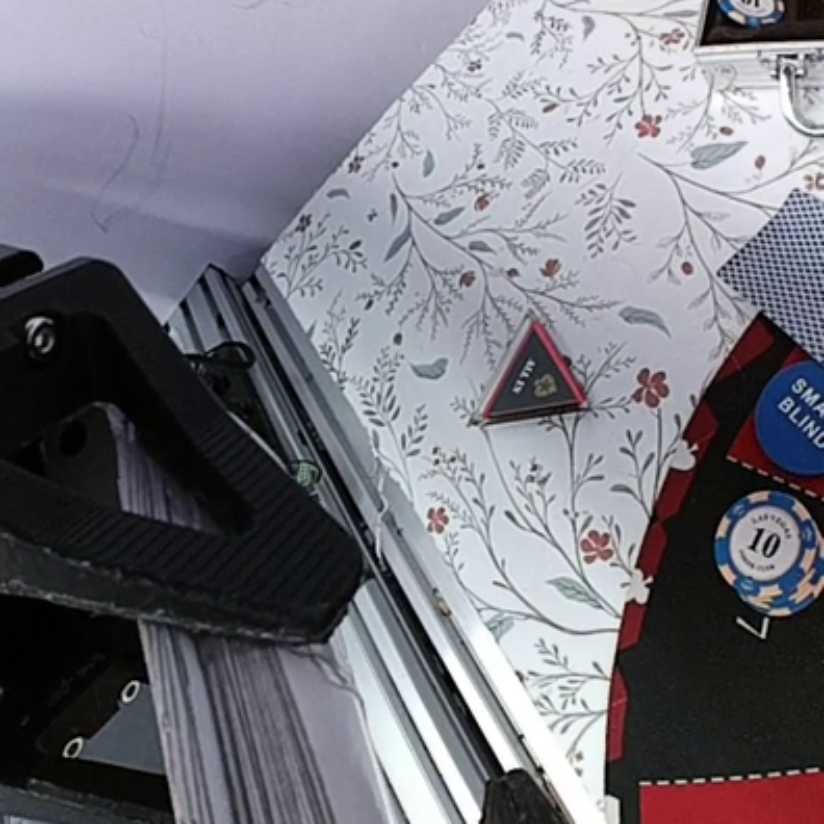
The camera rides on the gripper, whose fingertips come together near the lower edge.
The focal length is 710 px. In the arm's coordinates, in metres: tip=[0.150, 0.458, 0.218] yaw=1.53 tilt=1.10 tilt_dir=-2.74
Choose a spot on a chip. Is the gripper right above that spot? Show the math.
Chip: at (748, 1)
Spot straight below the gripper: (379, 802)
Offset right in the image ≈ 0.133 m
Offset up in the image ≈ 0.360 m
Image right, in the arm's axes = (cos(yaw), sin(yaw)) = (cos(1.53), sin(1.53)) = (0.041, 0.999)
Image up, in the arm's axes = (-sin(yaw), cos(yaw)) = (-0.999, 0.041)
Move = offset right · image right + offset up · image up = 0.133 · (0.041, 0.999) + 0.360 · (-0.999, 0.041) = (-0.354, 0.148) m
Target = tip + move = (0.150, 0.458) + (-0.354, 0.148) = (-0.204, 0.606) m
Length of the move = √((-0.354)² + 0.148²) = 0.384 m
Lined up (within 0.02 m)? 0.384 ≥ 0.02, so no
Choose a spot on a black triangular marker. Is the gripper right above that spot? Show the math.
Black triangular marker: at (535, 385)
Spot straight below the gripper: (379, 802)
Offset right in the image ≈ -0.060 m (measured in the arm's xy plane; from this camera angle, the point appears right of the landing spot)
Offset up in the image ≈ 0.189 m
Image right, in the arm's axes = (cos(yaw), sin(yaw)) = (cos(1.53), sin(1.53)) = (0.041, 0.999)
Image up, in the arm's axes = (-sin(yaw), cos(yaw)) = (-0.999, 0.041)
Move = offset right · image right + offset up · image up = -0.060 · (0.041, 0.999) + 0.189 · (-0.999, 0.041) = (-0.191, -0.052) m
Target = tip + move = (0.150, 0.458) + (-0.191, -0.052) = (-0.041, 0.406) m
Length of the move = √((-0.191)² + (-0.052)²) = 0.198 m
Lined up (within 0.02 m)? 0.198 ≥ 0.02, so no
